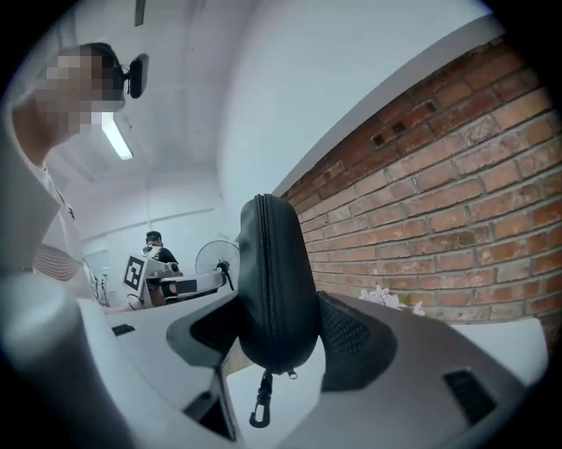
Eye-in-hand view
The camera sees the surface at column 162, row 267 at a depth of 19.4cm.
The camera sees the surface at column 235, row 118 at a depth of 97.7cm.
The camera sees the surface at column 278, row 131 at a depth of 51.6cm.
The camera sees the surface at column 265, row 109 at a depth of 56.1cm.
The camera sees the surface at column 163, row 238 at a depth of 180.8cm.
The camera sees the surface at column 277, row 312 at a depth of 8.5cm.
